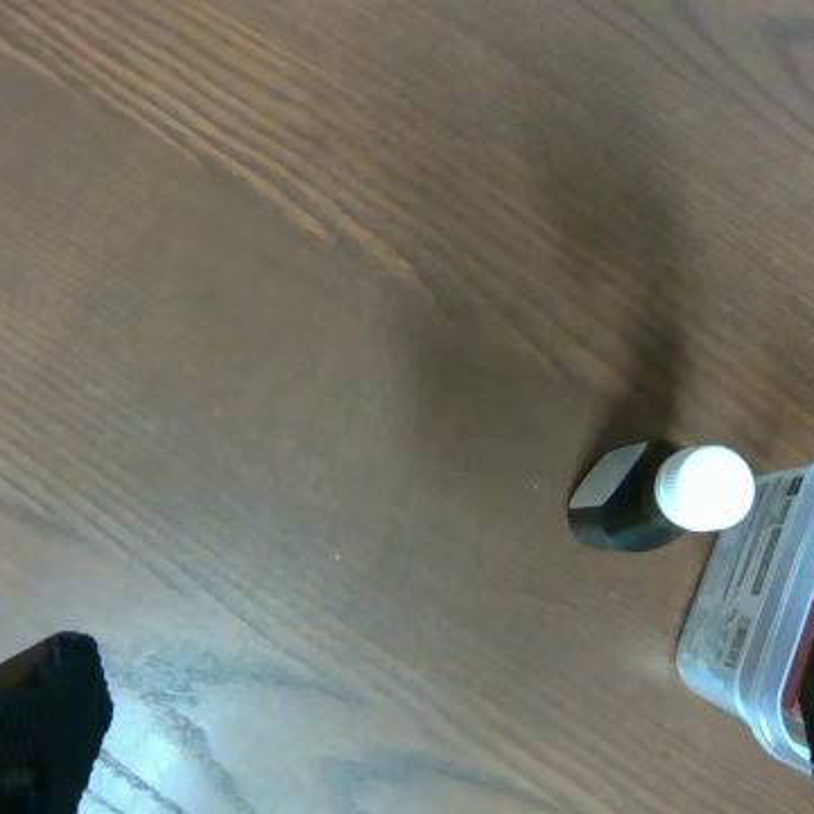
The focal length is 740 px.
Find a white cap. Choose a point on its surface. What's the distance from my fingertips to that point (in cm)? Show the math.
Where the fingertips would meet: at (431, 667), depth: about 9.5 cm
White cap: at (706, 475), depth: about 25.7 cm
Forward = object depth - fingertip depth = 25.7 - 9.5 = 16.2 cm
Right of the fingertips: about 9.5 cm
Down from the fingertips: about -1.0 cm
Distance = sqrt(forward^2 + right^2 + down^2) = sqrt(16.2^2 + 9.5^2 + (-1.0)^2) = 18.8 cm
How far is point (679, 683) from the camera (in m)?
0.358
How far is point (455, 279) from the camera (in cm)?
37.7
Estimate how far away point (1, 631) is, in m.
0.323
